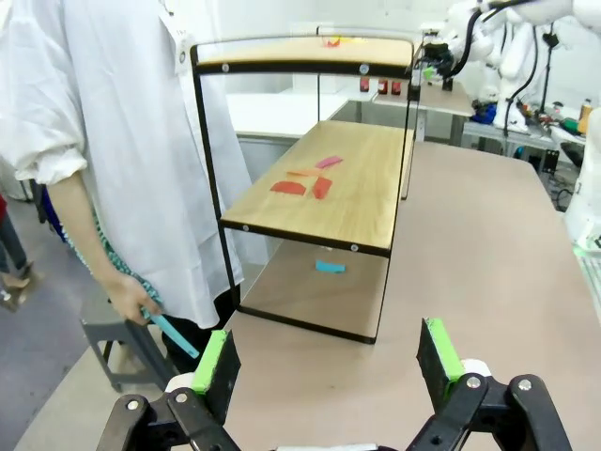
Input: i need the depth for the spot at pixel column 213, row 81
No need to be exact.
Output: Approx. 61 cm
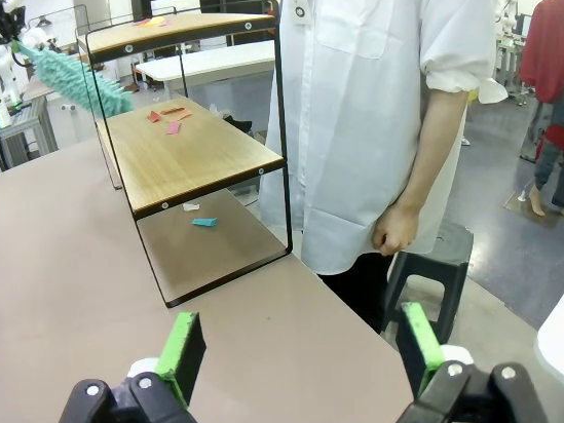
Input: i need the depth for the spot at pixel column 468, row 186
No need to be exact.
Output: Approx. 220 cm
